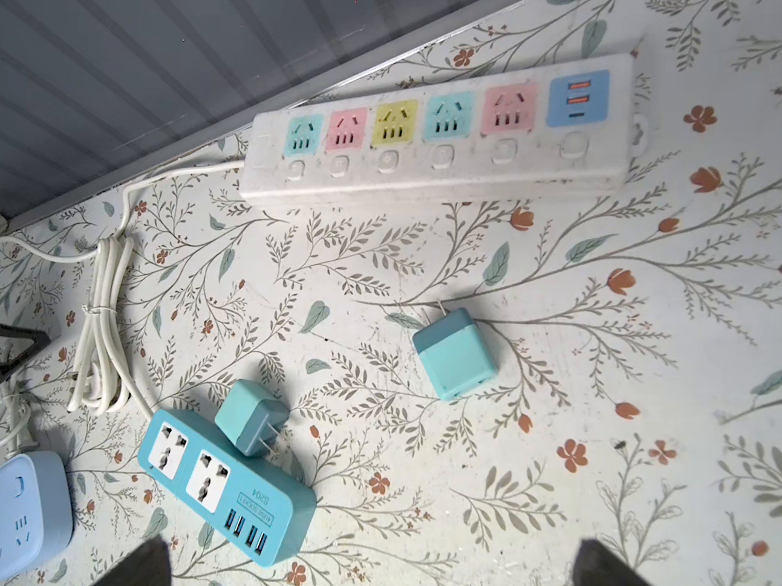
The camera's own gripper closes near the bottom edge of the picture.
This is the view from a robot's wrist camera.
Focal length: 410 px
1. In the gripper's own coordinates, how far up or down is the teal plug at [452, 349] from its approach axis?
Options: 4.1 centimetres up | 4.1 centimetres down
4.1 centimetres down
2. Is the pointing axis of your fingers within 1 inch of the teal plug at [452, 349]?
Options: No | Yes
No
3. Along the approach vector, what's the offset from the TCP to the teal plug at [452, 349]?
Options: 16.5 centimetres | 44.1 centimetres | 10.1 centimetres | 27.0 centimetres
16.5 centimetres
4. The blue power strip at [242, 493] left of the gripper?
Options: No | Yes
Yes
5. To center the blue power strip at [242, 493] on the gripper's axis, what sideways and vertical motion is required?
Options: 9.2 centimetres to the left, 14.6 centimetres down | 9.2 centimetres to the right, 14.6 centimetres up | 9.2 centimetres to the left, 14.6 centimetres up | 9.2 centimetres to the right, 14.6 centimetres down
9.2 centimetres to the left, 14.6 centimetres down
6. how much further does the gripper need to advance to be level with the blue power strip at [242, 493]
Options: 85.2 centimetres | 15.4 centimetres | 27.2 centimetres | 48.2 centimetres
15.4 centimetres
